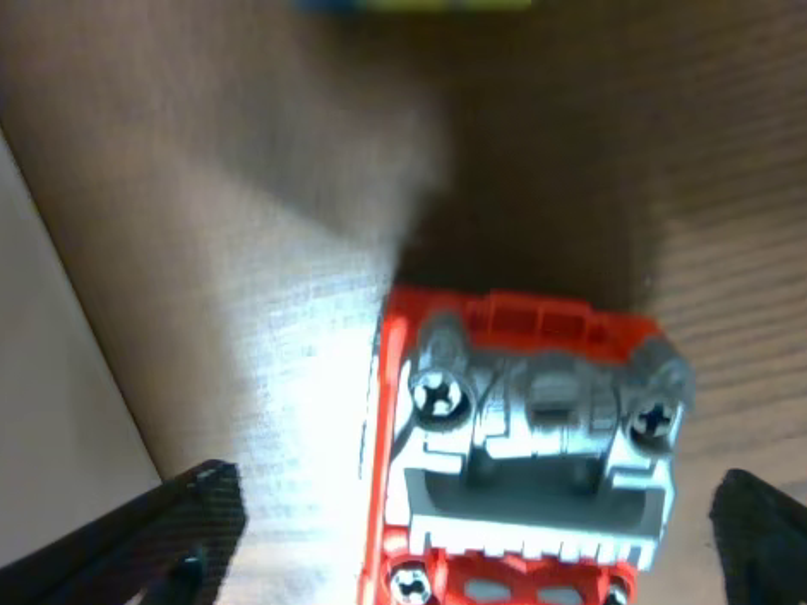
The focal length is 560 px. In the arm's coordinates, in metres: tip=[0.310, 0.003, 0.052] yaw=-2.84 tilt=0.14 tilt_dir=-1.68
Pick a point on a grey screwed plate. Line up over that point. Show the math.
Grey screwed plate: at (518, 427)
Going straight down, the gripper lands at: (468, 490)
Offset right in the picture ≈ 0.009 m
Offset up in the picture ≈ 0.011 m
Picture right, in the arm's axes = (cos(yaw), sin(yaw)) = (cos(-2.84), sin(-2.84)) = (-0.955, -0.297)
Picture up, in the arm's axes = (-sin(yaw), cos(yaw)) = (0.297, -0.955)
Move = offset right · picture right + offset up · picture up = 0.009 · (-0.955, -0.297) + 0.011 · (0.297, -0.955) = (-0.005, -0.013) m
Goal = tip + move = (0.310, 0.003) + (-0.005, -0.013) = (0.305, -0.010) m
Length of the move = √((-0.005)² + (-0.013)²) = 0.014 m
Lined up before the move (within 0.02 m)? 0.014 < 0.02, so yes
